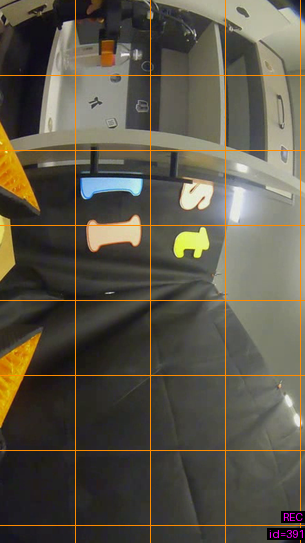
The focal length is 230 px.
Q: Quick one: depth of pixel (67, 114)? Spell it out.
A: Fifty-four centimetres.
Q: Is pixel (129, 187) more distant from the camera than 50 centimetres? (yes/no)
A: Yes.
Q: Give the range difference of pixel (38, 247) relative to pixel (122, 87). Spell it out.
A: Forty-six centimetres.
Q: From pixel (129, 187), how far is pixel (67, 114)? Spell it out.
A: Forty-five centimetres.
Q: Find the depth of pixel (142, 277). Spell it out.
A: One hundred twenty-seven centimetres.
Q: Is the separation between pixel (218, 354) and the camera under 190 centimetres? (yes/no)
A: Yes.
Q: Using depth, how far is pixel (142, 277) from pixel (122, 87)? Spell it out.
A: Ninety-seven centimetres.
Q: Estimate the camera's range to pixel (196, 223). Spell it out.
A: One hundred twenty-four centimetres.
